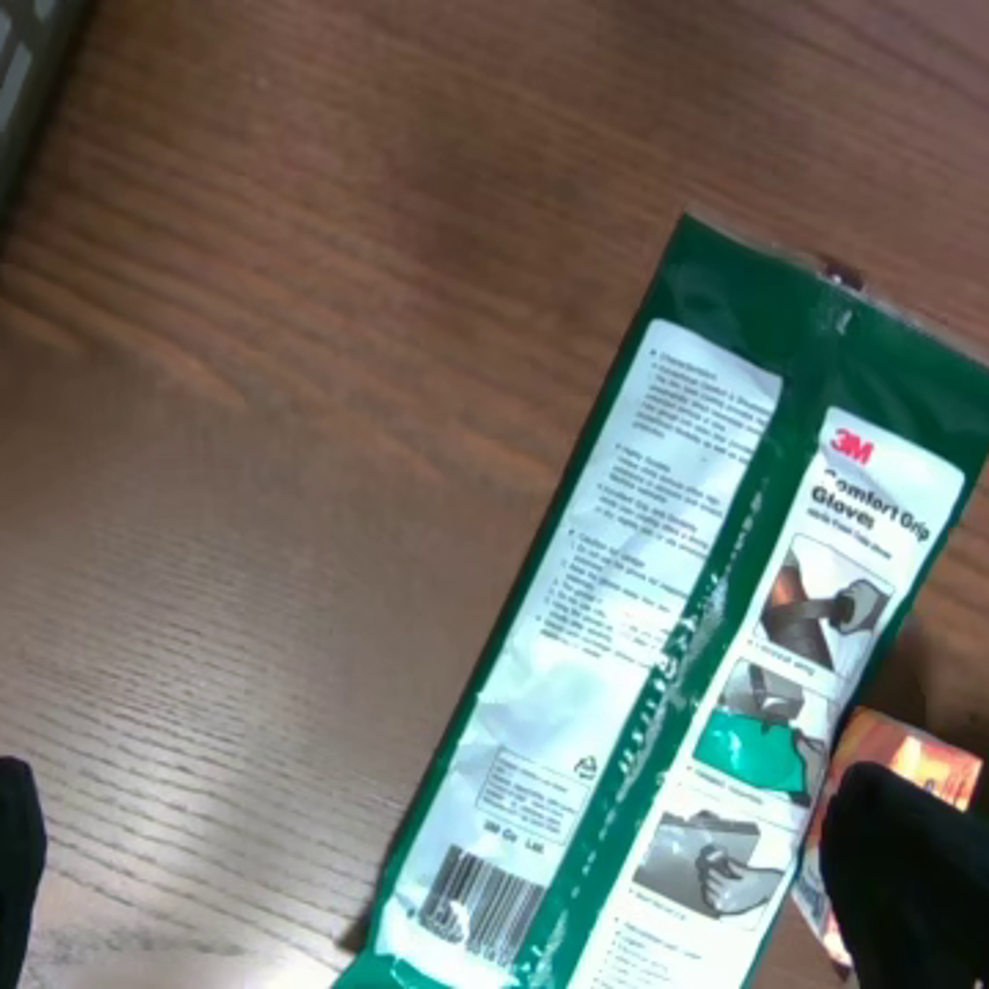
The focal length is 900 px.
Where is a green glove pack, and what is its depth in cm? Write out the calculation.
Pixel: (795, 424)
Endpoints: (511, 595), (831, 741)
Size in pixels = sqrt((831 - 511)^2 + (741 - 595)^2) = 352 px
Actual size ≈ 12.2 cm
Depth = focal length * actual size / size in pixels = 900 * 12.2 / 352 = 31.2 cm
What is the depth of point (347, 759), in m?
0.316
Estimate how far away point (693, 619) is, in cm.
30.7
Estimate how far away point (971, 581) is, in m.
0.327
